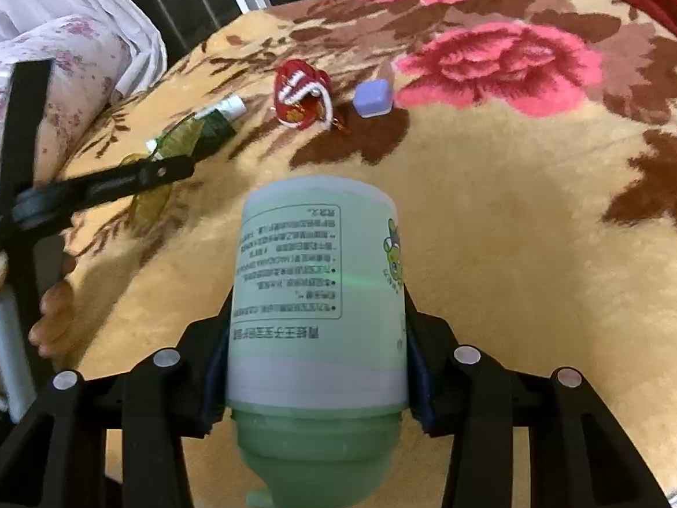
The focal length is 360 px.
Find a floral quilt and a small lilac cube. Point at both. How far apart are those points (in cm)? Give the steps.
Floral quilt: pixel (580, 181), depth ≈ 15.5 cm
Small lilac cube: pixel (374, 95), depth ≈ 28.8 cm
Difference in the image plane ≈ 12.3 cm
Depth difference = 28.8 − 15.5 = 13.3 cm
Straight-line distance = √(difference in the image plane² + depth difference²) = √(12.3² + 13.3²) = 18.1 cm
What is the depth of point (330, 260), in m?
0.070
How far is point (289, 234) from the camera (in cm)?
7.2
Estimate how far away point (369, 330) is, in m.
0.066
